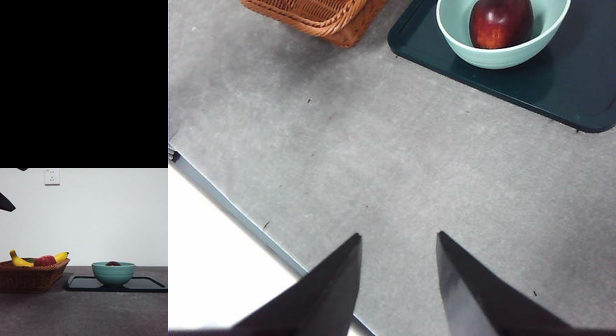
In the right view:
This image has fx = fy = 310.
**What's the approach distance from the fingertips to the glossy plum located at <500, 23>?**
Approx. 0.216 meters

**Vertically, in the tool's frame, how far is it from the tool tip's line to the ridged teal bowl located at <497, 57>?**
0.061 meters up

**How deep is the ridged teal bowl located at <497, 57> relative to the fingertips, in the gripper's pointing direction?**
Approx. 0.195 meters

